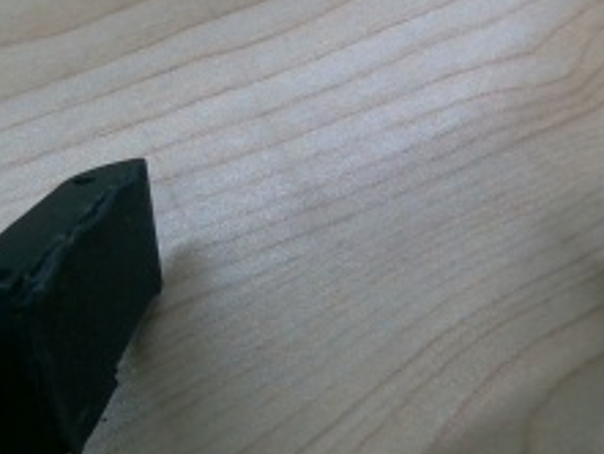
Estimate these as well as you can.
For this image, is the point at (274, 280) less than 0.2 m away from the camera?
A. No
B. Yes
B
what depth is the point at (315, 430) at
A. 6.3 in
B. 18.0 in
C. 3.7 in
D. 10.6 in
C
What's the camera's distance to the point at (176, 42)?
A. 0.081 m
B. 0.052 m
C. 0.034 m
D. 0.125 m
D
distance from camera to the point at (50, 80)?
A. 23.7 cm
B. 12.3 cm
B
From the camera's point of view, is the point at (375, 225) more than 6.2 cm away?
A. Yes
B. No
A
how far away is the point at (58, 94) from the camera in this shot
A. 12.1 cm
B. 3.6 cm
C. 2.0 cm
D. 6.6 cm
A
